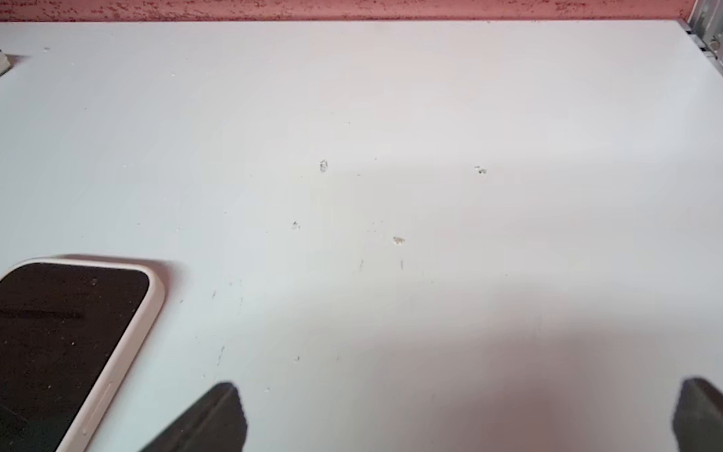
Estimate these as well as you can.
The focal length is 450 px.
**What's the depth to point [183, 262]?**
About 0.27 metres.

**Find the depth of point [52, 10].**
About 0.46 metres.

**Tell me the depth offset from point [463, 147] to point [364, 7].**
About 0.13 metres.

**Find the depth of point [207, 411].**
About 0.10 metres.

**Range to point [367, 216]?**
About 0.27 metres.

